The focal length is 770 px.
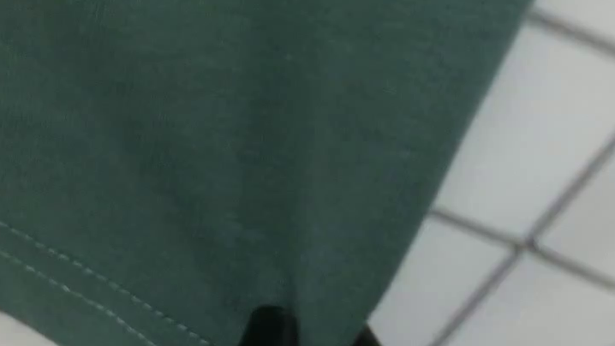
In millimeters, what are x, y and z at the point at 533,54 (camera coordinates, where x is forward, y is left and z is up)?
(134, -39, 20)

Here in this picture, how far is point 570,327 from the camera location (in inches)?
6.88

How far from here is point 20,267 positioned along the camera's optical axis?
173mm

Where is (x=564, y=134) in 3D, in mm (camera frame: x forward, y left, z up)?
(142, -47, 7)

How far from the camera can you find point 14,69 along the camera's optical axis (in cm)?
14.8

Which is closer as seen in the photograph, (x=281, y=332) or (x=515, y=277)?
(x=281, y=332)

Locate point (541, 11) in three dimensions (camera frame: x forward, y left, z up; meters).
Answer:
(0.129, -0.039, 0.027)

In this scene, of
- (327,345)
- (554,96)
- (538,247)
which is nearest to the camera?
(327,345)

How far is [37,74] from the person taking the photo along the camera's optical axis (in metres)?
0.148

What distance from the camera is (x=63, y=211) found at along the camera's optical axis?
16.5cm

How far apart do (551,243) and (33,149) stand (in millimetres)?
108

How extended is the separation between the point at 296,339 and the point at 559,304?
0.287 feet

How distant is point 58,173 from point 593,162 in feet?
0.346

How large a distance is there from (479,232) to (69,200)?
0.086 m

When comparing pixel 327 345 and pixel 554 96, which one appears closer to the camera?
pixel 327 345

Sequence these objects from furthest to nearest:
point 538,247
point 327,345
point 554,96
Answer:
1. point 538,247
2. point 554,96
3. point 327,345

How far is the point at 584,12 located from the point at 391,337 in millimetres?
87

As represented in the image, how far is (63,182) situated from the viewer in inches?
6.33

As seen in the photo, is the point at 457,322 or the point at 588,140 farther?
the point at 457,322

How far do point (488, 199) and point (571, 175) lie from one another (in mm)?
16

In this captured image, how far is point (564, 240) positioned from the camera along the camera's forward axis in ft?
0.520

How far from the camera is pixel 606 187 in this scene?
0.149 metres

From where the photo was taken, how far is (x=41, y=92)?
0.150 metres
